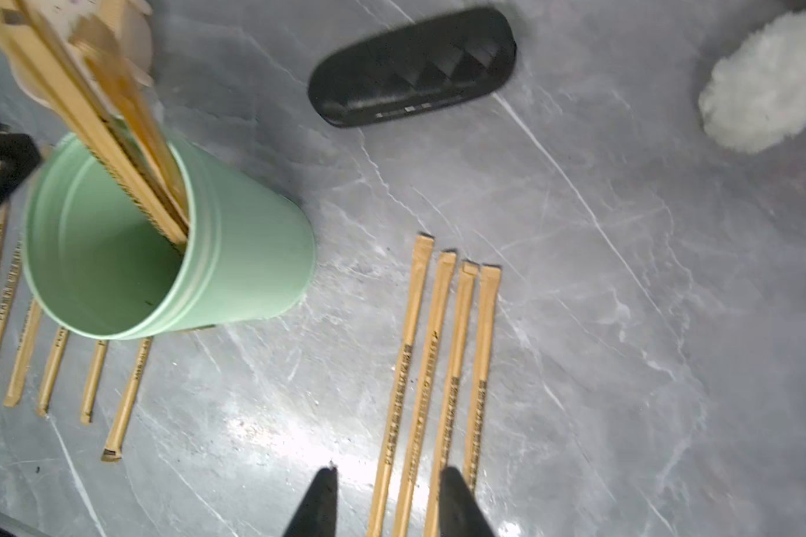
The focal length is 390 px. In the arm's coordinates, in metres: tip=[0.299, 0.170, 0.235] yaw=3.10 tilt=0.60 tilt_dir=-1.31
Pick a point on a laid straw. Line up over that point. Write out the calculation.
Laid straw: pixel (421, 249)
Going straight down, the gripper lands at: (432, 368)
Offset right in the picture ≈ -0.008 m
Offset up in the picture ≈ 0.088 m
Picture right, in the arm's axes = (cos(yaw), sin(yaw)) = (cos(3.10), sin(3.10)) = (-0.999, 0.042)
Picture up, in the arm's axes = (-sin(yaw), cos(yaw)) = (-0.042, -0.999)
Move = offset right · picture right + offset up · picture up = -0.008 · (-0.999, 0.042) + 0.088 · (-0.042, -0.999) = (0.004, -0.088) m
New position = tip + move = (0.299, 0.170) + (0.004, -0.088) = (0.303, 0.082) m
Distance to move = √(0.004² + (-0.088)²) = 0.088 m
Lined up before moving (within 0.02 m)? 0.088 ≥ 0.02, so no
